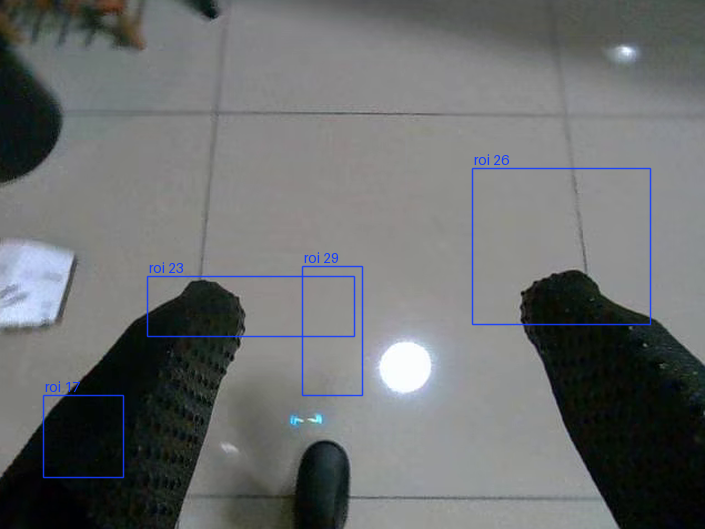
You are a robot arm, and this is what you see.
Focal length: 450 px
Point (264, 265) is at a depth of 65.8cm.
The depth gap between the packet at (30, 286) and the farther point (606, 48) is 18.9cm.
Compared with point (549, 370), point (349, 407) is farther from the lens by 51.5cm.
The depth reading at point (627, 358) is 6.8cm.
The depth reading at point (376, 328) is 63.6cm.
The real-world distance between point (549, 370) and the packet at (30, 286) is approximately 69.3cm.
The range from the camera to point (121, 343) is 7.1cm.
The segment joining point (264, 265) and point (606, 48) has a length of 71.3cm.
